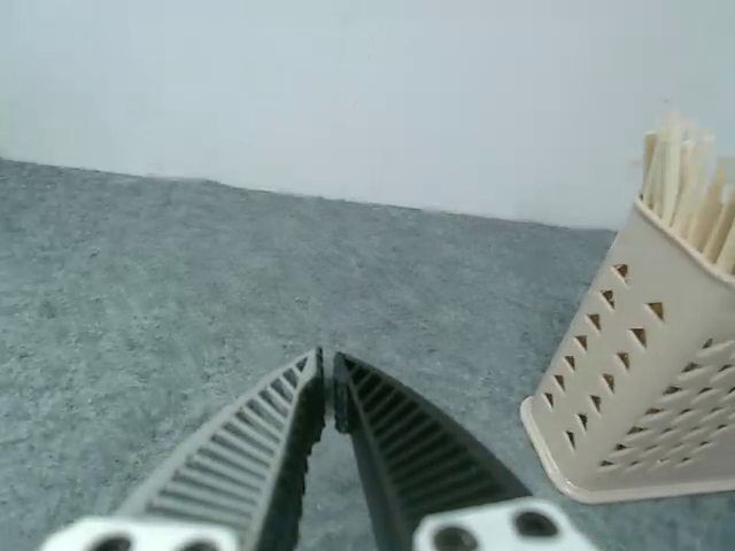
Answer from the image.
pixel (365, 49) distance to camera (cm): 41.9
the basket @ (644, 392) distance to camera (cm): 23.9
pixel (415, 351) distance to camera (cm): 35.6
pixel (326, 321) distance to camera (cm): 36.6
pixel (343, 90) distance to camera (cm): 43.9
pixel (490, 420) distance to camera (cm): 31.9
